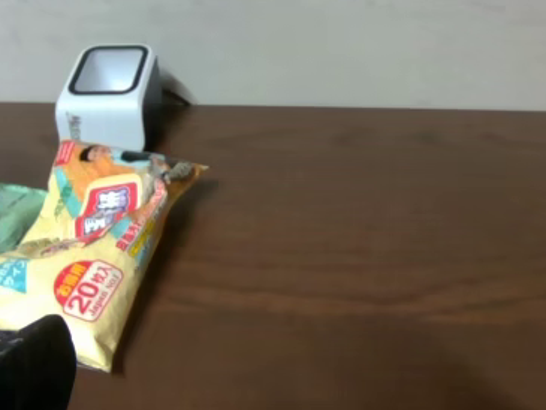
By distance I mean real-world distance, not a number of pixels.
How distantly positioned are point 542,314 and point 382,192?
0.577ft

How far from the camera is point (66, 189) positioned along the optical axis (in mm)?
399

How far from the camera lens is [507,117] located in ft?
1.863

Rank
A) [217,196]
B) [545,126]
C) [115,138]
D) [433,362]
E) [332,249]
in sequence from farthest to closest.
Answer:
[545,126] → [115,138] → [217,196] → [332,249] → [433,362]

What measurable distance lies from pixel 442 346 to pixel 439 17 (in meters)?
0.400

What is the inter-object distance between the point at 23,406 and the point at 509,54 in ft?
2.002

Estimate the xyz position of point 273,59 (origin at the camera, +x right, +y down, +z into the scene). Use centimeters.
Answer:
(0.1, -18.1, 59.3)

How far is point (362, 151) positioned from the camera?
20.16 inches

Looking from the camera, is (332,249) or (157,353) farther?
(332,249)

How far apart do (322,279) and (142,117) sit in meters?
0.264

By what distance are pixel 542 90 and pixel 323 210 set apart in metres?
0.355

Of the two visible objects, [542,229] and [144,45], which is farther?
[144,45]

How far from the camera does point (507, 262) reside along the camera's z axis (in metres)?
0.357

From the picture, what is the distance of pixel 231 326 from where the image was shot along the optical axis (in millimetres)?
324

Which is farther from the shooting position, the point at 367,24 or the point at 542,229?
the point at 367,24

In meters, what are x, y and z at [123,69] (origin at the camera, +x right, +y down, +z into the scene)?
(-0.161, -0.146, 0.529)

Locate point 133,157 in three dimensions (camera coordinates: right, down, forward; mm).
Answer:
(-111, -38, 398)

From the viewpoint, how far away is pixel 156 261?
0.383m

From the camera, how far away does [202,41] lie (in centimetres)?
59.2

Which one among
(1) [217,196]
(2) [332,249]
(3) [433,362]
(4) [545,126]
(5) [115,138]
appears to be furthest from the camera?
(4) [545,126]

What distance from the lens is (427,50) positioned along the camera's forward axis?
56.3 cm

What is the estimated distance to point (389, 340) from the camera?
1.004 feet

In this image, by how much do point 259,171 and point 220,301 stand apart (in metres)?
0.178
